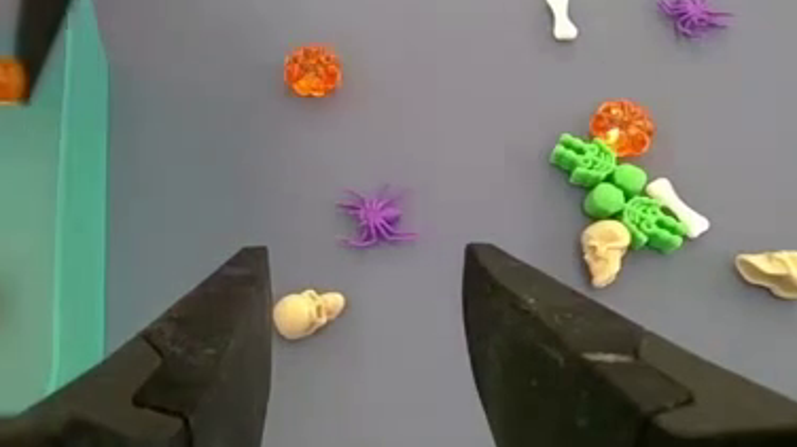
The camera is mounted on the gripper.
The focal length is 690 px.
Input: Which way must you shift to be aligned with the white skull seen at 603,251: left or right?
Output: right
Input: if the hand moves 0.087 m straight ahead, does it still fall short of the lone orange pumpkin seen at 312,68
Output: Yes.
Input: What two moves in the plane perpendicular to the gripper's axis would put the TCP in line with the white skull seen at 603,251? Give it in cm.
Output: right by 9.5 and down by 5.5
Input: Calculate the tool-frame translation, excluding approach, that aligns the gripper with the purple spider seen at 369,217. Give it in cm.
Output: right by 1.5 and down by 5.1
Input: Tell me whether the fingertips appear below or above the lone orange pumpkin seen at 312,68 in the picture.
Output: Below.
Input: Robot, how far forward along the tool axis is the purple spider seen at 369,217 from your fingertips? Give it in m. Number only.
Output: 0.139
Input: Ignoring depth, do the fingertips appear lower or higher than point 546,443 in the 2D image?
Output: Higher.
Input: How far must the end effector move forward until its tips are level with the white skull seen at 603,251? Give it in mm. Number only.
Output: 119
